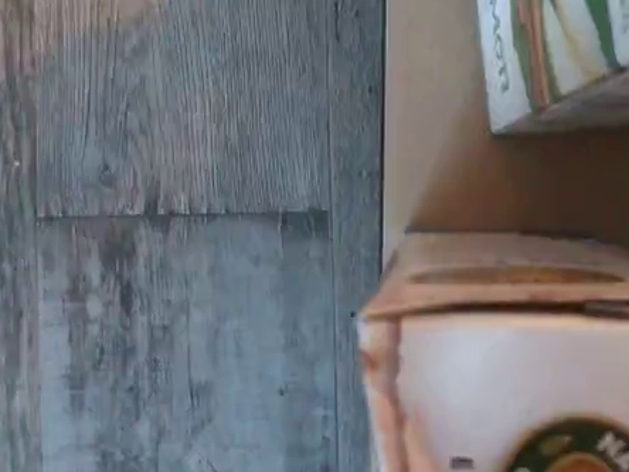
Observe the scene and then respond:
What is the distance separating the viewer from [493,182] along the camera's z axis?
0.973 ft

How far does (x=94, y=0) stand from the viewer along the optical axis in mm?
391

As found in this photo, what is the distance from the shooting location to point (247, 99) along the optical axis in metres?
0.386

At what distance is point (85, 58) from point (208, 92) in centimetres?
5.8

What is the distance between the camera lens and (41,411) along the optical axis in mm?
398

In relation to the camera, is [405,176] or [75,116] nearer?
[405,176]

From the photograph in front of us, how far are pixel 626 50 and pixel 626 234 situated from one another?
168mm

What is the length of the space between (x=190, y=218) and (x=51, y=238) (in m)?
0.063

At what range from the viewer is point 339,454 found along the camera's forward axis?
38.7 cm

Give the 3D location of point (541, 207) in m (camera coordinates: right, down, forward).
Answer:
(0.080, -0.010, 0.295)

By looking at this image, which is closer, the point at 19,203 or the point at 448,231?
the point at 448,231

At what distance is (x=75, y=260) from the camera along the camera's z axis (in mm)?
395

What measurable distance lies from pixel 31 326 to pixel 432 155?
0.680 feet

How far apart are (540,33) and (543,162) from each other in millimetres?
106

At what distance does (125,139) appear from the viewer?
1.283 ft

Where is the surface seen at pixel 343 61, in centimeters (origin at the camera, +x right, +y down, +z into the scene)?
(1.3, -7.8, 38.1)

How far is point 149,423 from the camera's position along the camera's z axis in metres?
0.394

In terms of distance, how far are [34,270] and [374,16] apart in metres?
0.191

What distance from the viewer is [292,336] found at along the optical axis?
1.269ft

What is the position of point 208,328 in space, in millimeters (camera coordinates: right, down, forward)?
(-47, 41, 390)

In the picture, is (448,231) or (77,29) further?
(77,29)
